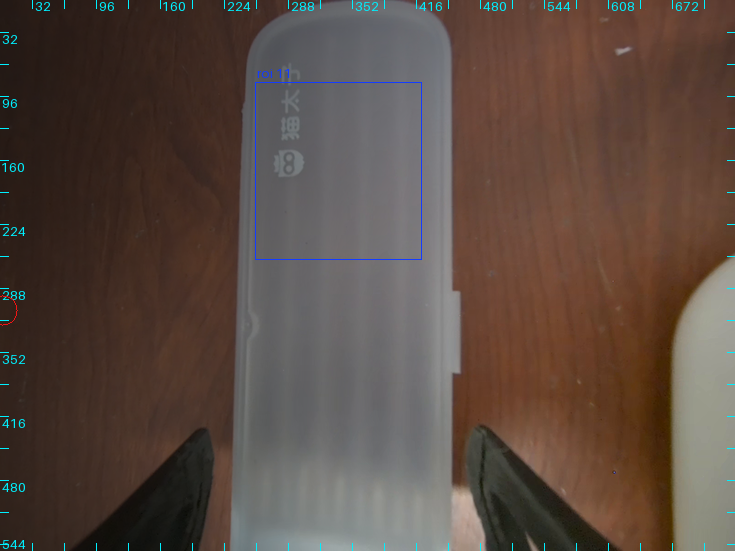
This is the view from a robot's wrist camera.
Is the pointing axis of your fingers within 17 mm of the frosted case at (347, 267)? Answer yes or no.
no
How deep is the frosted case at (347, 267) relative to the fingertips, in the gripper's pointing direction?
approximately 40 mm
